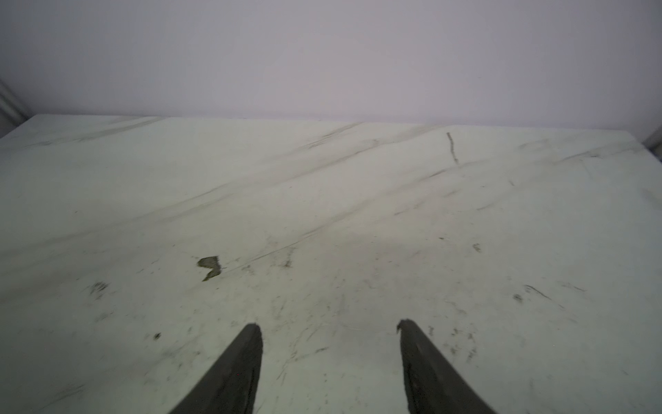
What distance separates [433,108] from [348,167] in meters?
0.176

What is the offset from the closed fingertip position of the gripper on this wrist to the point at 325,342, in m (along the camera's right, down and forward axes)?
(0.000, 0.071, 0.117)

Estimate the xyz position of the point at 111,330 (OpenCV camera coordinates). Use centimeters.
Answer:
(-21.1, 12.0, 22.7)

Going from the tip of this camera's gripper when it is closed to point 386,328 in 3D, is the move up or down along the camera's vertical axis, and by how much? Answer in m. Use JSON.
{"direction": "down", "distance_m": 0.061}

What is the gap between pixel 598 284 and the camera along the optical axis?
9.11 inches

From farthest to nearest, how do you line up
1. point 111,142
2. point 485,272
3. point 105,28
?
point 111,142, point 105,28, point 485,272

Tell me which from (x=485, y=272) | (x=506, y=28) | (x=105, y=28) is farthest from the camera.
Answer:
(x=105, y=28)

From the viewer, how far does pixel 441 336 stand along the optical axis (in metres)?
0.211

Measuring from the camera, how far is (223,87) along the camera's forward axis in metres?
0.403

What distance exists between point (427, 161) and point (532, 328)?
0.706ft

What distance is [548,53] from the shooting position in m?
0.310

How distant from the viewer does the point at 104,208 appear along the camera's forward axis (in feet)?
1.061

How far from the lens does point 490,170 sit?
1.081ft

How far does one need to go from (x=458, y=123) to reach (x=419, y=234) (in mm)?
231

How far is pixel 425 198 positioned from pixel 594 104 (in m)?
0.305

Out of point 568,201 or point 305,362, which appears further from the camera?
point 568,201

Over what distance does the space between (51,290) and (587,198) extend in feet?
2.104

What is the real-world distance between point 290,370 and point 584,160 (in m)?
0.463

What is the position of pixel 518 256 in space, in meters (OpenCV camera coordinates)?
(0.208, 0.057, 0.252)

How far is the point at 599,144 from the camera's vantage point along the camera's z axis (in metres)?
0.350

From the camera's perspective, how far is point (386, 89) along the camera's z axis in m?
0.371

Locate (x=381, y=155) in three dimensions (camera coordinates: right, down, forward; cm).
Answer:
(8.5, -6.5, 35.8)

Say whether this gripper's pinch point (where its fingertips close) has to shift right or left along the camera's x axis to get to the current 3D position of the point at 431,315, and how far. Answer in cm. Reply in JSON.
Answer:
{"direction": "right", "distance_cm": 10.1}

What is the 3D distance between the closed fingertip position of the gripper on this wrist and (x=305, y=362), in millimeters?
138

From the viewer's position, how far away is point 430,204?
0.299 metres

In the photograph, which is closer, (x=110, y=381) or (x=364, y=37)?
(x=110, y=381)

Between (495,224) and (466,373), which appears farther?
(495,224)
